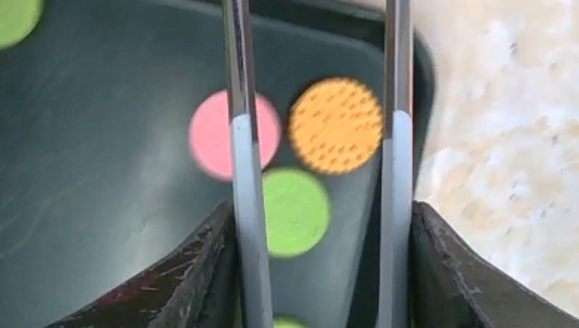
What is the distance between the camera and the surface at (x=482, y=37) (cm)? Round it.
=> About 34 cm.
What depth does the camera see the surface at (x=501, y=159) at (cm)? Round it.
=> About 35 cm.
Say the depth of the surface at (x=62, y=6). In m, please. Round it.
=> About 0.32 m.
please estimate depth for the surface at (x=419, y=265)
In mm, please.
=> About 116 mm.
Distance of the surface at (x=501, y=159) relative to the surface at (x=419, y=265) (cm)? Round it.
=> About 25 cm.
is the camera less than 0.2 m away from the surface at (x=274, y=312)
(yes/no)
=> No.
